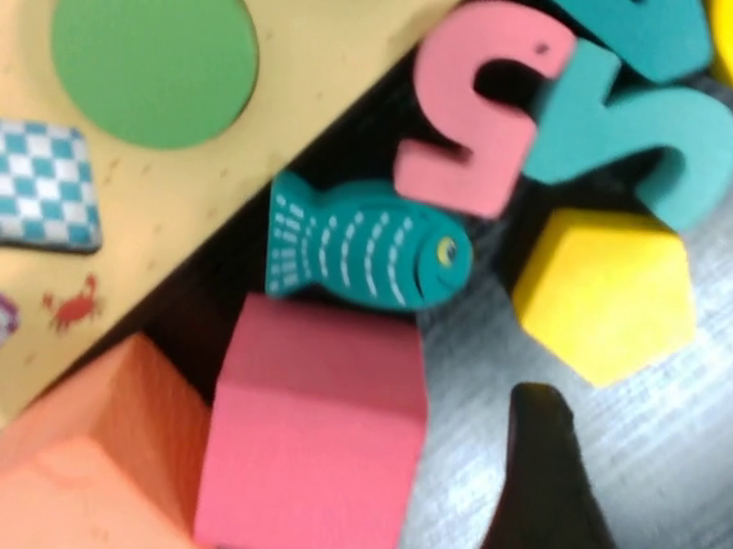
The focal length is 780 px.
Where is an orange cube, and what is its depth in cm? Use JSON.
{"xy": [78, 472], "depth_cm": 13.6}
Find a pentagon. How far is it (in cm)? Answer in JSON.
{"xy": [603, 295], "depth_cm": 15.3}
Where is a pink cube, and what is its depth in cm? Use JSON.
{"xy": [313, 427], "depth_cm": 13.4}
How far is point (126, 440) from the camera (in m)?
0.141
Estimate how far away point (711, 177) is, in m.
0.147
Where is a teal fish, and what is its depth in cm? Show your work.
Location: (365, 245)
Opposite edges: (268, 234), (471, 253)
Size in the image = √((471 − 268)² + (253 − 234)²) = 204 px
Actual size ≈ 3.9 cm
Distance = focal length × actual size / size in the image = 780 × 3.9 / 204 = 14.9 cm
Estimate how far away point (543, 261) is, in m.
0.154
